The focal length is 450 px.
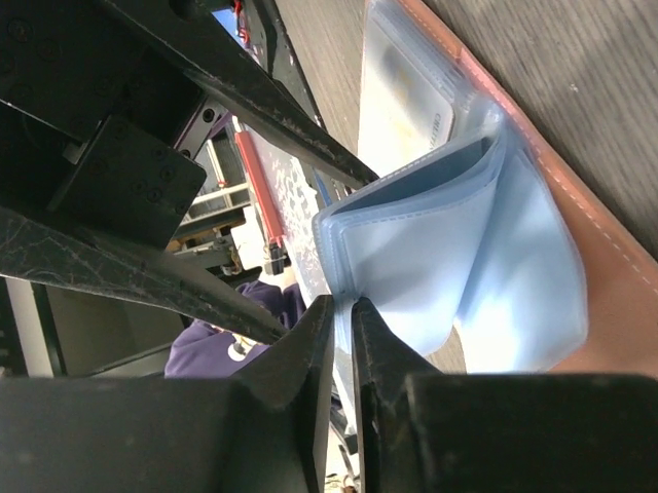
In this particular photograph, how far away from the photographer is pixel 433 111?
134mm

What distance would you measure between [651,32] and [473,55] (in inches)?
2.14

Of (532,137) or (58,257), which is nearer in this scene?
(532,137)

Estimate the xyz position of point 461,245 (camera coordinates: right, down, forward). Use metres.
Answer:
(0.039, 0.000, 0.129)

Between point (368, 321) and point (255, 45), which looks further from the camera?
point (255, 45)

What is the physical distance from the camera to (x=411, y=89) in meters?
0.142

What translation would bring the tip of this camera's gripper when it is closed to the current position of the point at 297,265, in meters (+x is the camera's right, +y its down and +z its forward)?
(-0.057, 0.013, 0.622)

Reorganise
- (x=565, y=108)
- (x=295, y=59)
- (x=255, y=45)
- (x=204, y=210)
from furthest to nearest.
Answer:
(x=204, y=210), (x=255, y=45), (x=295, y=59), (x=565, y=108)

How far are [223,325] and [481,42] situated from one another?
11.4cm

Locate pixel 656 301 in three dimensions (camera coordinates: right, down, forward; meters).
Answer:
(0.068, 0.011, 0.089)

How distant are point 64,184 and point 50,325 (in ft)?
14.751

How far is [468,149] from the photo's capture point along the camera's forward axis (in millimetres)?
119

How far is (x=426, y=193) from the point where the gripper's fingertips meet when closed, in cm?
5.3

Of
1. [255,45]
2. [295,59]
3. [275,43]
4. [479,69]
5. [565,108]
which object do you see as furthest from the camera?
[255,45]

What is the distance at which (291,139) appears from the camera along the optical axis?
0.464 feet

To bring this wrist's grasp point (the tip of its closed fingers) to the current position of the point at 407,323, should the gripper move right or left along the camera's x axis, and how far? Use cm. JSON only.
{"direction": "right", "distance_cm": 2.3}

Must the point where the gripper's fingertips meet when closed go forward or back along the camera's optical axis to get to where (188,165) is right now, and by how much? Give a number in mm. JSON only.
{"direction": "forward", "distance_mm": 31}

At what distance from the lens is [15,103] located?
0.432 ft

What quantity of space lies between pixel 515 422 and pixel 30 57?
0.154 meters

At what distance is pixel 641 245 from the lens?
0.299 ft

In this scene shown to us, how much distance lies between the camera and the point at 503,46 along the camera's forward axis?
0.115 metres

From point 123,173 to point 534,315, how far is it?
0.145m

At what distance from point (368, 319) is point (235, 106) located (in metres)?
0.079

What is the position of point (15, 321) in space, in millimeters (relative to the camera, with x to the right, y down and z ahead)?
(-2620, 634, 3815)

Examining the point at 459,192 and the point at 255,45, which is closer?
the point at 459,192

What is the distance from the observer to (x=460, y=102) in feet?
0.398

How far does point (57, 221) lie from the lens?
0.134 metres
